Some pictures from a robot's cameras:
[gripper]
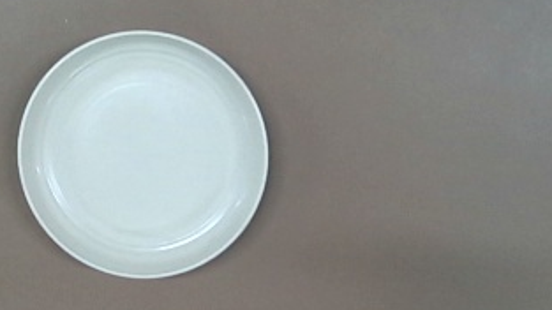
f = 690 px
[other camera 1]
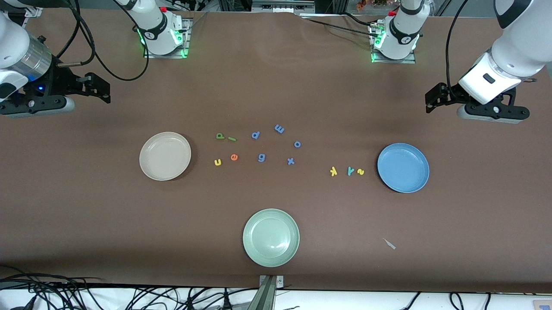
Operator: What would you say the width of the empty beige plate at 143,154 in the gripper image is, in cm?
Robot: ~19.9 cm
